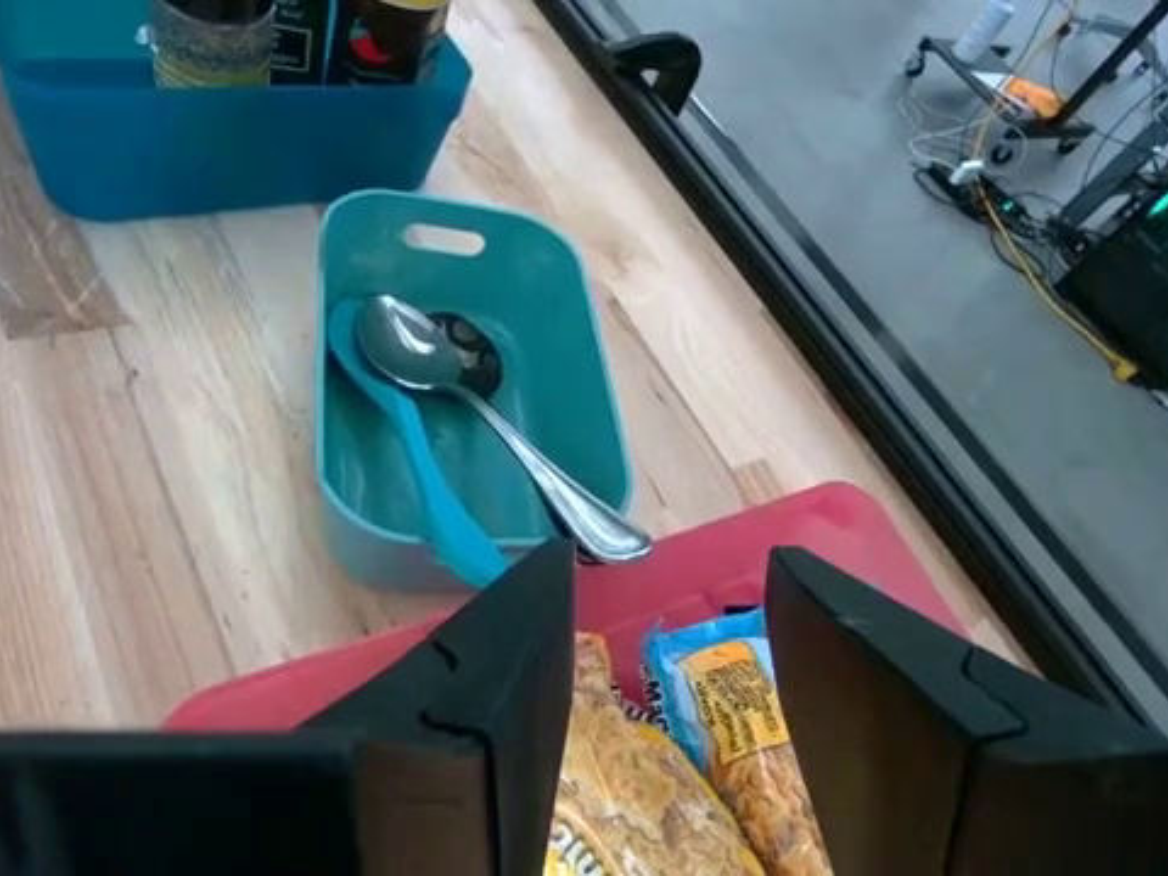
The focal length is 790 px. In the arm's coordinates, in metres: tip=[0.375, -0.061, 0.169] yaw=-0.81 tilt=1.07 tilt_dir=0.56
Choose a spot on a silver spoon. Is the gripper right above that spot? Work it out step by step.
Silver spoon: pixel (410, 351)
Where the gripper would land: (429, 845)
Error right in the picture ≈ -0.038 m
Error up in the picture ≈ 0.175 m
Picture right, in the arm's axes = (cos(yaw), sin(yaw)) = (cos(-0.81), sin(-0.81)) = (0.689, -0.724)
Picture up, in the arm's axes = (-sin(yaw), cos(yaw)) = (0.724, 0.689)
Move = error right * picture right + error up * picture up = -0.038 * (0.689, -0.724) + 0.175 * (0.724, 0.689) = (0.101, 0.148) m
Goal = tip + move = (0.375, -0.061) + (0.101, 0.148) = (0.476, 0.087) m
Distance to move = sqrt(0.101^2 + 0.148^2) = 0.179 m
Lined up (within 0.02 m)? 0.179 >= 0.02, so no
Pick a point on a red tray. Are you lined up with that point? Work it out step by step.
Red tray: pixel (675, 587)
Where the gripper would land: (429, 845)
Error right in the picture ≈ 0.067 m
Error up in the picture ≈ 0.079 m
Picture right, in the arm's axes = (cos(yaw), sin(yaw)) = (cos(-0.81), sin(-0.81)) = (0.689, -0.724)
Picture up, in the arm's axes = (-sin(yaw), cos(yaw)) = (0.724, 0.689)
Move = error right * picture right + error up * picture up = 0.067 * (0.689, -0.724) + 0.079 * (0.724, 0.689) = (0.103, 0.006) m
Goal = tip + move = (0.375, -0.061) + (0.103, 0.006) = (0.478, -0.055) m
Distance to move = sqrt(0.103^2 + 0.006^2) = 0.103 m
Lined up (within 0.02 m)? 0.103 >= 0.02, so no
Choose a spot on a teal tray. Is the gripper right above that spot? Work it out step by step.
Teal tray: pixel (512, 288)
Where the gripper would land: (429, 845)
Error right in the picture ≈ 0.000 m
Error up in the picture ≈ 0.220 m
Picture right, in the arm's axes = (cos(yaw), sin(yaw)) = (cos(-0.81), sin(-0.81)) = (0.689, -0.724)
Picture up, in the arm's axes = (-sin(yaw), cos(yaw)) = (0.724, 0.689)
Move = error right * picture right + error up * picture up = 0.000 * (0.689, -0.724) + 0.220 * (0.724, 0.689) = (0.159, 0.152) m
Goal = tip + move = (0.375, -0.061) + (0.159, 0.152) = (0.534, 0.091) m
Distance to move = sqrt(0.159^2 + 0.152^2) = 0.220 m
Lined up (within 0.02 m)? 0.220 >= 0.02, so no
